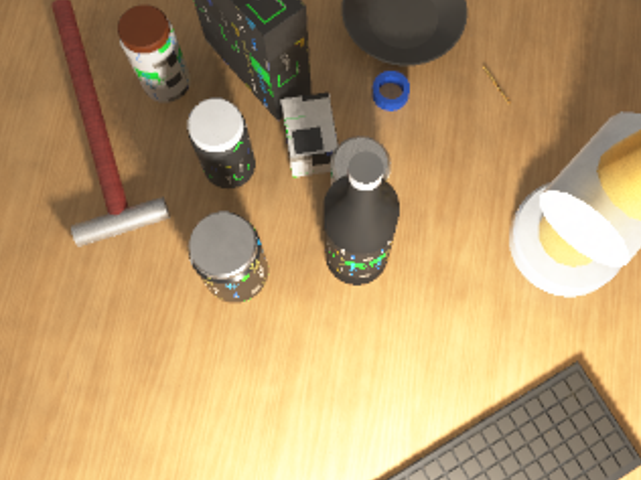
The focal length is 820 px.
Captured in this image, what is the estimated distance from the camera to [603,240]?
0.765m

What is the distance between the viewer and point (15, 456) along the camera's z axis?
0.931 metres

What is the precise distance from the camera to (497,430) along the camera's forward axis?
0.913m

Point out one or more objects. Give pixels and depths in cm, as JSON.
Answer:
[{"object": "jar", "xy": [222, 142], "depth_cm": 87.9}, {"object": "box", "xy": [309, 132], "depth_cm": 95.3}]

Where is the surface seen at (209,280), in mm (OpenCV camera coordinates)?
(-114, 41, 863)

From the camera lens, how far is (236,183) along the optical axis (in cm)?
98.8

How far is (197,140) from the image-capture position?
88.0 centimetres

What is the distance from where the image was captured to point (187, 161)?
101.9cm

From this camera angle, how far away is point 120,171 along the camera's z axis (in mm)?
1016

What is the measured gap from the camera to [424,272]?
0.976 meters
